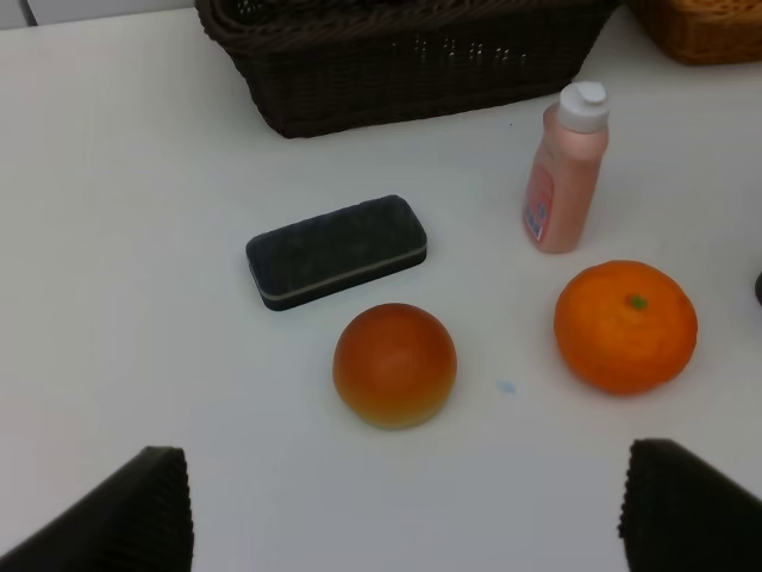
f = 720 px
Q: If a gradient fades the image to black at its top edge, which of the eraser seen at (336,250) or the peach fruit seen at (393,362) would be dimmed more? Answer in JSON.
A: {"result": "the eraser"}
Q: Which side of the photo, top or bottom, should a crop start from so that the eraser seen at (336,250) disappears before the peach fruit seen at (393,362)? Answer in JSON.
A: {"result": "top"}
